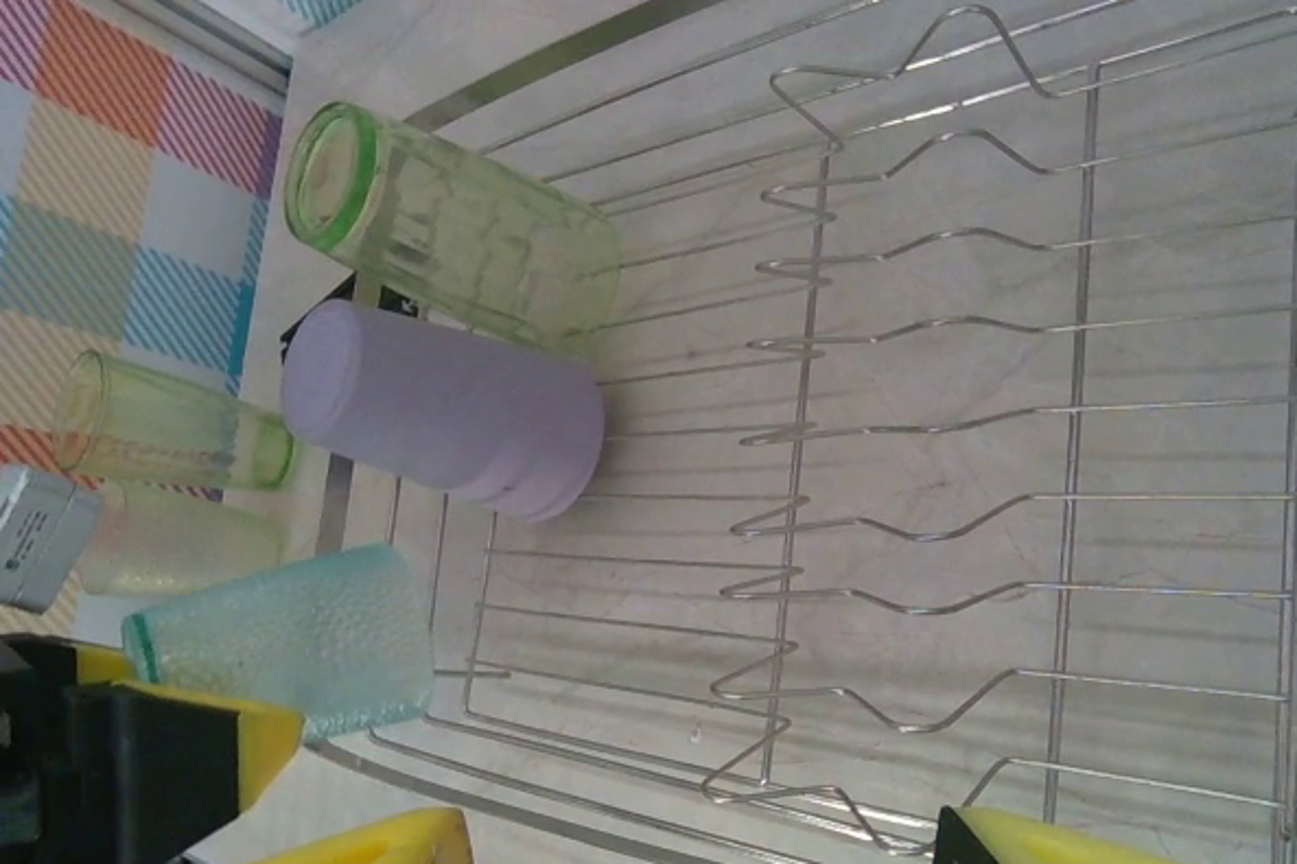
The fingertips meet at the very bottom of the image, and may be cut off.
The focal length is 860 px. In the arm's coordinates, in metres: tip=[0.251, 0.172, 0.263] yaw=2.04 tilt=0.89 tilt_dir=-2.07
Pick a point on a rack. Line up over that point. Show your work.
Rack: pixel (970, 504)
Where the gripper would land: (1125, 767)
Gap right in the image ≈ -0.044 m
Gap up in the image ≈ 0.101 m
Image right, in the arm's axes = (cos(yaw), sin(yaw)) = (cos(2.04), sin(2.04)) = (-0.452, 0.892)
Image up, in the arm's axes = (-sin(yaw), cos(yaw)) = (-0.892, -0.452)
Move = gap right · image right + gap up · image up = -0.044 · (-0.452, 0.892) + 0.101 · (-0.892, -0.452) = (-0.070, -0.085) m
New position = tip + move = (0.251, 0.172) + (-0.070, -0.085) = (0.181, 0.087) m
Distance to move = √((-0.070)² + (-0.085)²) = 0.110 m
Lined up before the move (within 0.02 m)? 0.110 ≥ 0.02, so no
